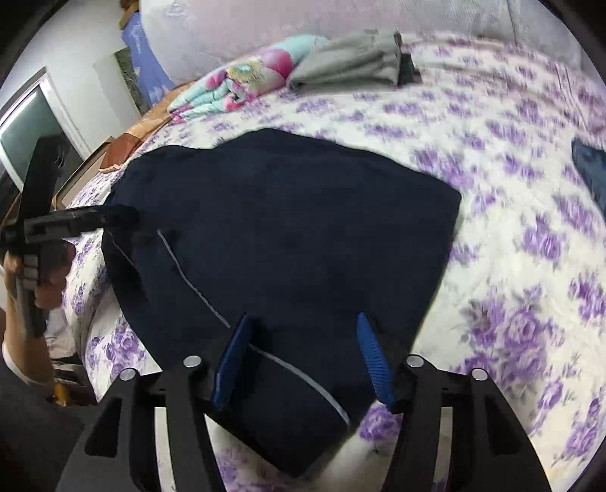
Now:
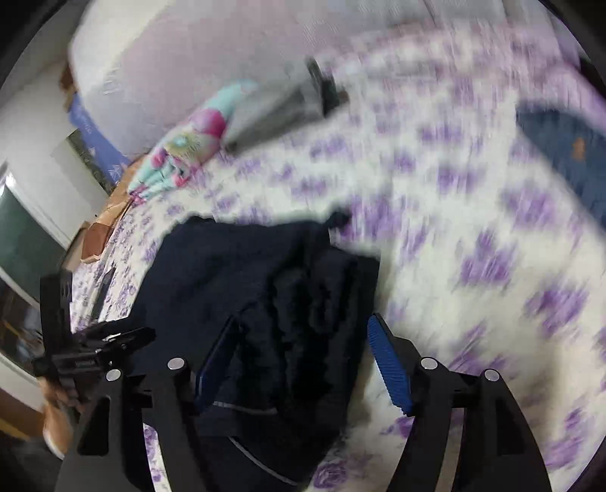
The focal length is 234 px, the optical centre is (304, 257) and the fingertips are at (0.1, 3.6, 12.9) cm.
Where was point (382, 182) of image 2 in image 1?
[455, 148]
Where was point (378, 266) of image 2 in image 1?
[459, 200]
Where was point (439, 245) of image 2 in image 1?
[505, 210]
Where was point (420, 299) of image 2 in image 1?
[490, 248]
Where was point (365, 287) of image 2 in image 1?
[448, 212]
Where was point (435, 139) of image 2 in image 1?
[502, 135]
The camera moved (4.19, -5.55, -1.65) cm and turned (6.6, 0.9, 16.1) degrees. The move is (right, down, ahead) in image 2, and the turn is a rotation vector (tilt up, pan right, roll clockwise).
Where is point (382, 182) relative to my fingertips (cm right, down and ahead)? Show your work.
In image 1: (455, 148)
Lens distortion: too large to triangulate
Depth ≈ 22.4 cm
Right of the camera ≈ 8.0 cm
Down from the camera ≈ -7.8 cm
Offset = (right, down, depth) - fingertips = (8.0, -7.8, 22.4) - (0.1, 3.6, 12.9) = (7.9, -11.4, 9.5) cm
Between the fingers? no
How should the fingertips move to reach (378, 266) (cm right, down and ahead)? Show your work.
In image 1: (459, 200)
Lens distortion: too large to triangulate
Depth ≈ 15.7 cm
Right of the camera = (x - centre x) · depth / focal length = (378 - 304) · 15.7 / 234 = 5.0 cm
Down from the camera = (y - centre y) · depth / focal length = (266 - 257) · 15.7 / 234 = 0.6 cm
Offset = (right, down, depth) - fingertips = (5.0, 0.6, 15.7) - (0.1, 3.6, 12.9) = (4.9, -3.0, 2.8) cm
Between the fingers? no
